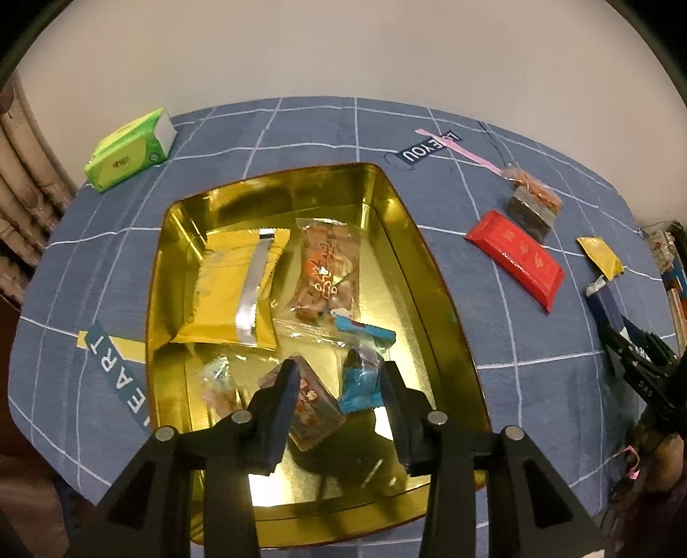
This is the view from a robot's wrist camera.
Query: How far does the camera sit from the surface at (435,165)? Reply in plain English.
Result: The camera is 10.6 inches from the surface at (435,165).
Query: Depth to the surface at (344,257), please. Reply in plain English.
Result: Roughly 7.2 inches.
Query: Depth-wise, which is further back, the surface at (536,257) or the surface at (291,453)? Reply in plain English.
Result: I'd go with the surface at (536,257).
Query: Say the depth of the surface at (327,206). Reply in plain English.
Result: Its depth is about 8.9 inches.
Query: closer one? the surface at (338,310) / the surface at (398,255)
Reply in plain English.
Result: The surface at (338,310) is closest.
Query: Roughly how far is the surface at (327,206) from the surface at (398,255) in the actual scene? Reply in plain English.
Result: 3.1 inches or so.
Query: How far is the surface at (344,257) away from the surface at (435,165)? Reply in plain English.
Result: Approximately 7.4 inches.
